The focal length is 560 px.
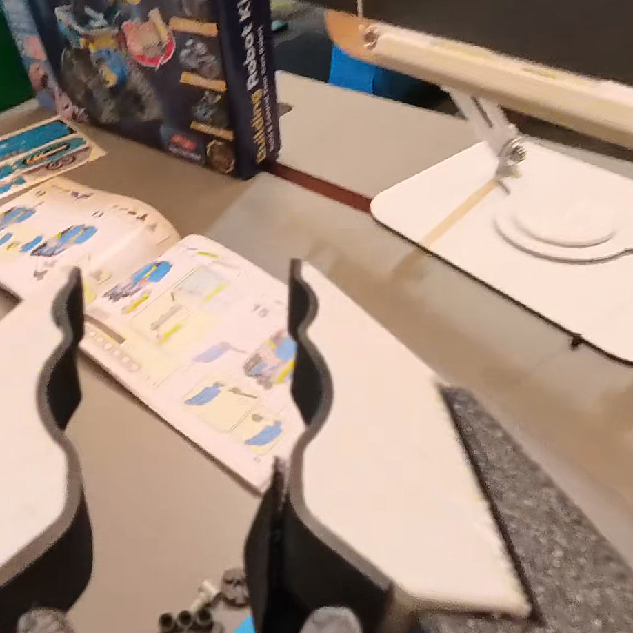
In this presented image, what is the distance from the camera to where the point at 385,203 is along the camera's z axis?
0.461 metres

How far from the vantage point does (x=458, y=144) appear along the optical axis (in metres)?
0.532

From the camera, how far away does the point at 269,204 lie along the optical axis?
46.6 cm

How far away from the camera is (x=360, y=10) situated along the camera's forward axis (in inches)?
13.59

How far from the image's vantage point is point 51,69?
0.548 meters

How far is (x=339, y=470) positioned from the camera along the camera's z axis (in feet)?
0.262

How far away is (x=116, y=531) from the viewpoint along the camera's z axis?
0.257 m

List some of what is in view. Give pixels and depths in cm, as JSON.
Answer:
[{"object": "booklet", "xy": [163, 307], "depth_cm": 35.6}, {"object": "white stand", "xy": [593, 249], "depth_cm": 41.2}, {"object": "dark kit box", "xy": [141, 6], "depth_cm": 42.0}]

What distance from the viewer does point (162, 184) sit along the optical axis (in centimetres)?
49.1
